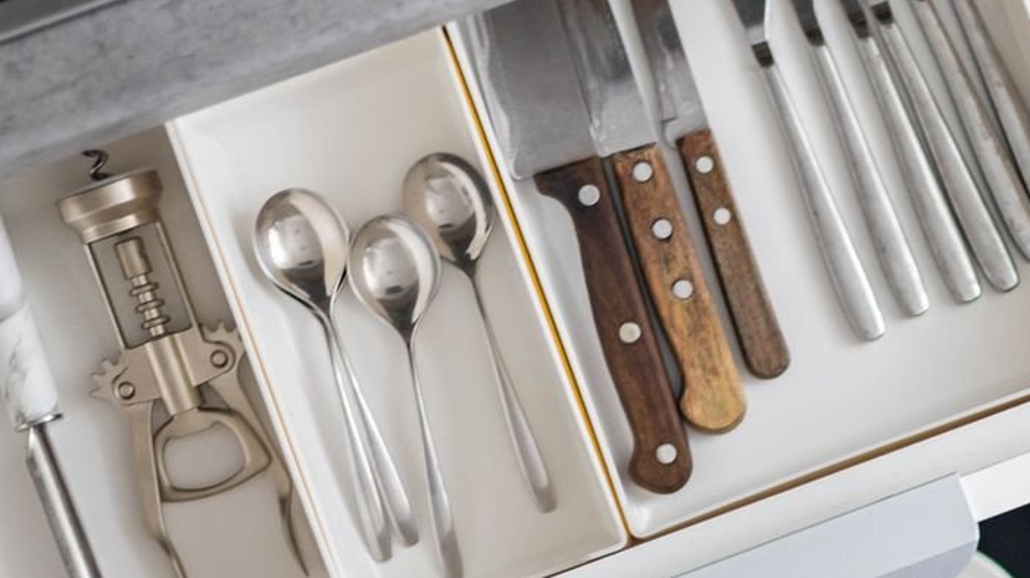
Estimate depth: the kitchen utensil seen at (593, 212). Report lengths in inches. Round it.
30
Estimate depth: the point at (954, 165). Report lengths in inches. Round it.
30
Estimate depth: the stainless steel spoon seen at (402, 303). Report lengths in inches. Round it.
29
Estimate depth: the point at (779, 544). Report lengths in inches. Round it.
26
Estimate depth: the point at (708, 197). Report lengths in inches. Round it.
30
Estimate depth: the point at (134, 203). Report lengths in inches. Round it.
29
